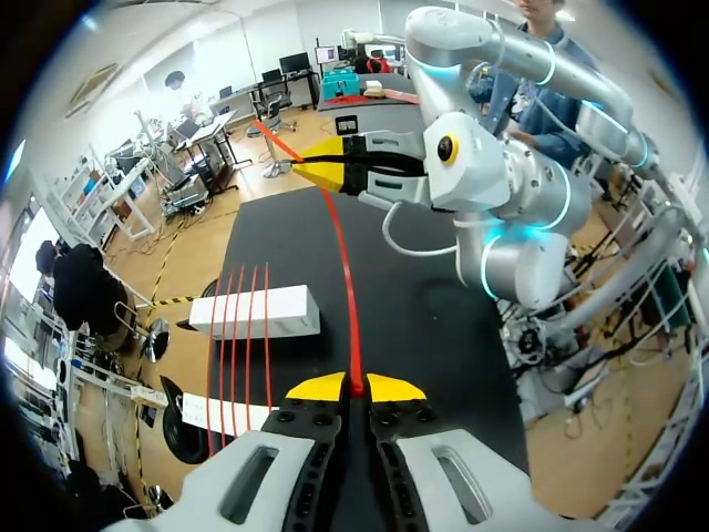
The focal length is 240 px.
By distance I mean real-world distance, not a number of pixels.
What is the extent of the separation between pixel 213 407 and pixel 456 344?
1.630ft

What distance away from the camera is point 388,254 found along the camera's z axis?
593mm

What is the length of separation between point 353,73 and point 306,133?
60.26 inches

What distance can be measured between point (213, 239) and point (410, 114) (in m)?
1.942

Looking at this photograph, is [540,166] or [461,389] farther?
[461,389]

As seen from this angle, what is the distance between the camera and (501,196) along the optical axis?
0.180 meters

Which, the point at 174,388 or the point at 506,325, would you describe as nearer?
the point at 174,388

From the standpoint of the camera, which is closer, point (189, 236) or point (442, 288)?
point (442, 288)

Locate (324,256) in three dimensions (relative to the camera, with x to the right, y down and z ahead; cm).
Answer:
(-9.3, -4.6, 60.6)

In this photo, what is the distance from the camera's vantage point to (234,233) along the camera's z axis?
27.22 inches

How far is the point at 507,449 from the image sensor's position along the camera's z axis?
307 mm

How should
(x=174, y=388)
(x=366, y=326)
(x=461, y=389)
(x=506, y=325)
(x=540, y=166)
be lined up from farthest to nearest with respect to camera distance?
(x=506, y=325), (x=174, y=388), (x=366, y=326), (x=461, y=389), (x=540, y=166)

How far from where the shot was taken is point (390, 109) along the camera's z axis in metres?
1.342

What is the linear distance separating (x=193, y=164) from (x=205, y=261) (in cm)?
112.7

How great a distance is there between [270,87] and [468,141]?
4.506m

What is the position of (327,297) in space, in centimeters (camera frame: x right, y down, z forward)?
(-7.5, 5.4, 54.0)

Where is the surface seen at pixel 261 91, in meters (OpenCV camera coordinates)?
(-1.587, -2.965, 2.693)

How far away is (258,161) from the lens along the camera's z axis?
251.4 cm

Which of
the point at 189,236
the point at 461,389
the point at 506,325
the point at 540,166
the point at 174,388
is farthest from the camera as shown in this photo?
the point at 189,236

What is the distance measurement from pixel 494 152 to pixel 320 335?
0.455 meters

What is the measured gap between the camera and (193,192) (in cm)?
195.8

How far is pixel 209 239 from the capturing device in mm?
1824

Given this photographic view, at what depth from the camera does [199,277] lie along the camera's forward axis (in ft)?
5.237
